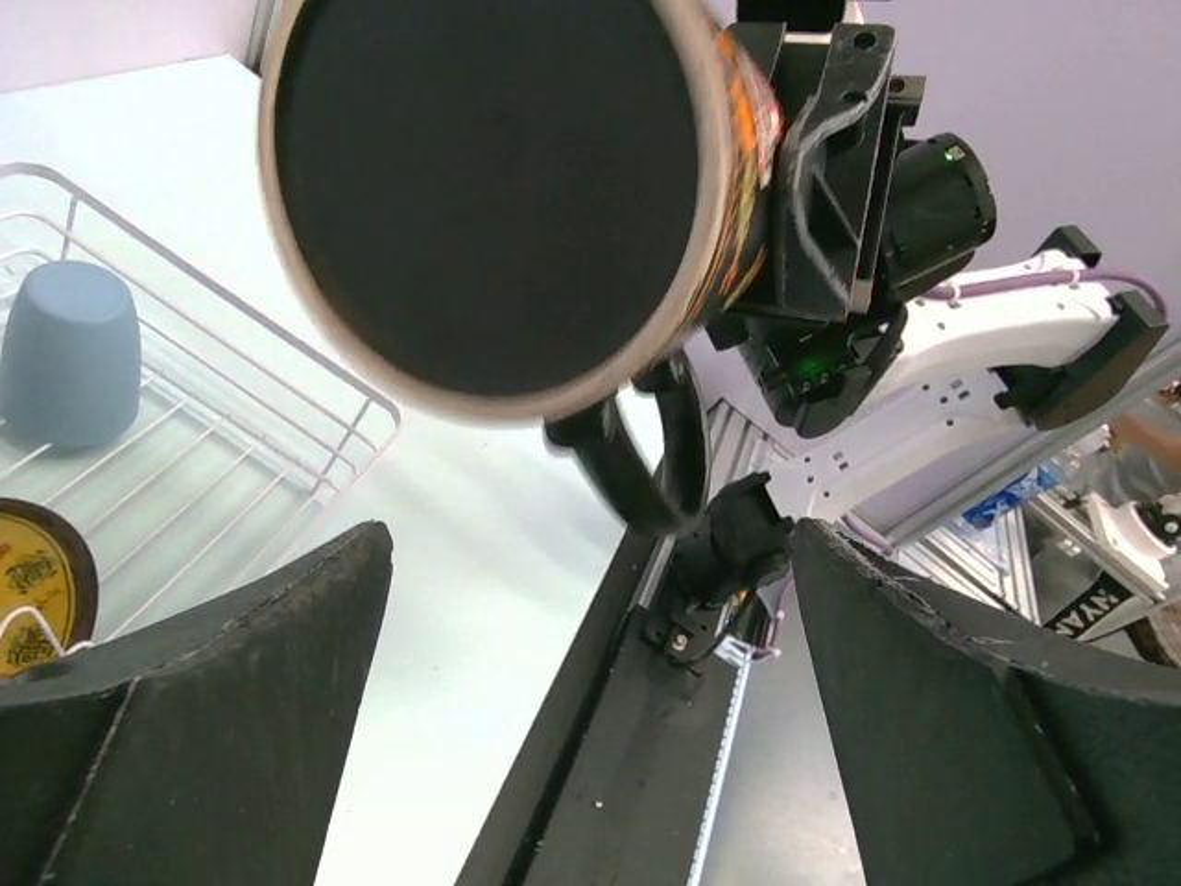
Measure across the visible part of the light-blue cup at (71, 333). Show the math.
Real size ≈ 12.2 cm
Edge pixels: (71, 261), (71, 447)
Size in the image = 447 − 261 = 186 px
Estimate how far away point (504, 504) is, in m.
0.669
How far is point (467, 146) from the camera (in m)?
0.141
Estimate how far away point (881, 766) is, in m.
0.101
